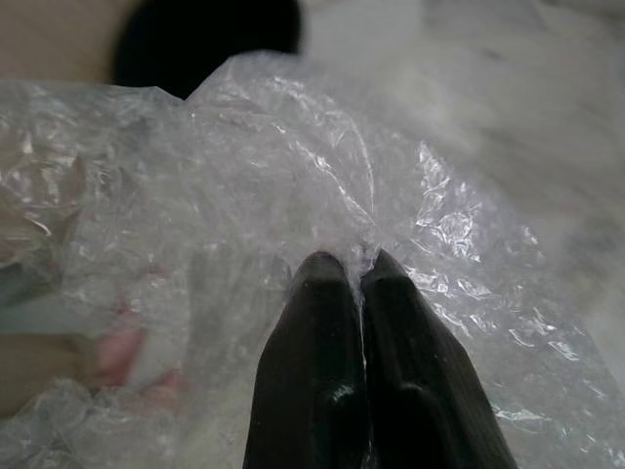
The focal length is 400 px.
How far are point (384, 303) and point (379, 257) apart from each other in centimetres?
1.5

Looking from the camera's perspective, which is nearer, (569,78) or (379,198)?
(379,198)

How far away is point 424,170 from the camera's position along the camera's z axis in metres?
0.121

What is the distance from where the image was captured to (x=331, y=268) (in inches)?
3.15

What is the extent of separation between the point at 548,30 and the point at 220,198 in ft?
3.414

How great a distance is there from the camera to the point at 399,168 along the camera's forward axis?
0.392ft

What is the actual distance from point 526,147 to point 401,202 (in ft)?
2.747

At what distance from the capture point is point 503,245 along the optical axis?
0.118m

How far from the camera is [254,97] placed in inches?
4.96

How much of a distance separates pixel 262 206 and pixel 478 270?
6.6 centimetres

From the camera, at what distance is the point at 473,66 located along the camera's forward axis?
2.867 feet

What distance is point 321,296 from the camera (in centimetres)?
7.2

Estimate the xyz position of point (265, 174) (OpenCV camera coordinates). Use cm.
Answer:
(-1.5, -1.8, 11.8)

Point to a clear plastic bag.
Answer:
(244, 175)

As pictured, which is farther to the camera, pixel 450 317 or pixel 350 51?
pixel 350 51

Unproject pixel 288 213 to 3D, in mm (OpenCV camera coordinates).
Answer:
(-8, -6, 113)

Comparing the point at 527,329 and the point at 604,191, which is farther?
the point at 604,191

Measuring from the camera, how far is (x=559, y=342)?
0.108 metres
